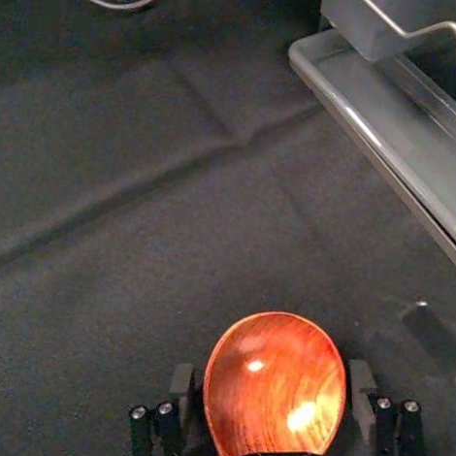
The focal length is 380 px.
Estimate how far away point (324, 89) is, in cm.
26.4
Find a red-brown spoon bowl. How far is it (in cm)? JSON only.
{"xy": [275, 390], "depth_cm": 18.3}
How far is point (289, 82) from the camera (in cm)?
28.2
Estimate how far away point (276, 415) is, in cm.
17.9
